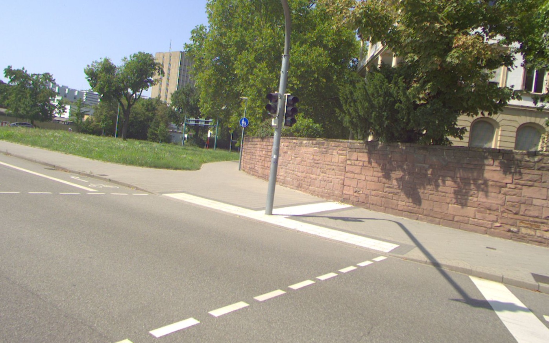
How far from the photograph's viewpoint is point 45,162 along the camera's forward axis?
15985 millimetres

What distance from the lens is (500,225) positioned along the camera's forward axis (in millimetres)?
10798

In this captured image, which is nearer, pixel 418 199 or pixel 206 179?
pixel 418 199

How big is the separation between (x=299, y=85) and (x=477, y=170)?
17.9 m

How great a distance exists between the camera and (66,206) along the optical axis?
7.80m

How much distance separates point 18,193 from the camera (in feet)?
28.1

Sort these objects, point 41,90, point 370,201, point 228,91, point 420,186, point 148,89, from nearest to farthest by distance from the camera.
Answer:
point 420,186, point 370,201, point 228,91, point 148,89, point 41,90

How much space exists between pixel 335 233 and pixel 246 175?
44.3 ft

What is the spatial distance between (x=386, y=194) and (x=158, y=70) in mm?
38669

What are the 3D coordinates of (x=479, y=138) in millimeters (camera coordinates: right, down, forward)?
(13717, -2147, 26318)

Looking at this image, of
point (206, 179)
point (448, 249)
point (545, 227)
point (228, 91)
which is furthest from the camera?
point (228, 91)

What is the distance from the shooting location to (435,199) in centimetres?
1199

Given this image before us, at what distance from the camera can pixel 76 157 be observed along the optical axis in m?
19.8

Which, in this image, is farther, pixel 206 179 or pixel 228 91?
pixel 228 91

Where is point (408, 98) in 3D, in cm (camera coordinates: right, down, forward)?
(386, -202, 1122)

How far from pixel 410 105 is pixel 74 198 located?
9.27 meters

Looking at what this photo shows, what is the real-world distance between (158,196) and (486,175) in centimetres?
943

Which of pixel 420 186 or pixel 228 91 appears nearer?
pixel 420 186

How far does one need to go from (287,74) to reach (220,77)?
23.9m

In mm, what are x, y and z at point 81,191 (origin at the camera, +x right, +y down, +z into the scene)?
(-5111, 508, 10200)

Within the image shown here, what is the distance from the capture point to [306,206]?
12710mm

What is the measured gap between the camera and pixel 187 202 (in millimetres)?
10948

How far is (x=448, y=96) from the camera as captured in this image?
11378 millimetres
